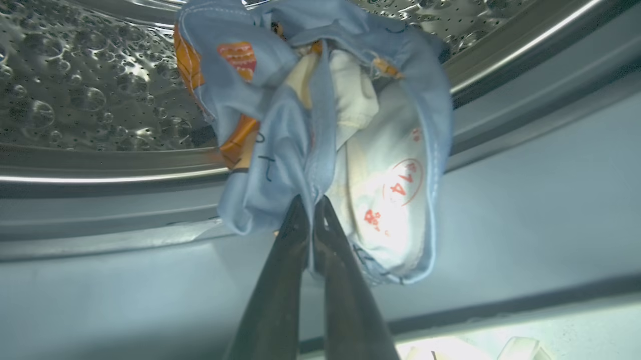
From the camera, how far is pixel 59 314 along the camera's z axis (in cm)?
10.7

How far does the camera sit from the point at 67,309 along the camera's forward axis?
0.109 meters

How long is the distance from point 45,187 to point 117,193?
0.090 ft

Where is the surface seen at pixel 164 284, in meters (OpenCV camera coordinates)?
(-0.083, 0.058, 0.132)

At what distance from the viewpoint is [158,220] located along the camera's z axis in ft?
0.414

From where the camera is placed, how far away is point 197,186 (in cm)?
13.2

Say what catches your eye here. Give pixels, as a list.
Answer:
- clothes (310, 100)

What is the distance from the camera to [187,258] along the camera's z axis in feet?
0.455

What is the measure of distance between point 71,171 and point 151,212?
1.52 inches

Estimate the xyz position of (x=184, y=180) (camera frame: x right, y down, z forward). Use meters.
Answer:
(-0.072, 0.002, 0.131)

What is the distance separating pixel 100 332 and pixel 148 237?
0.163ft

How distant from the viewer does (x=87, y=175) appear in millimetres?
111

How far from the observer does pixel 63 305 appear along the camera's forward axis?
0.108 m

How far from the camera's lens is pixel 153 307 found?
12.8 cm
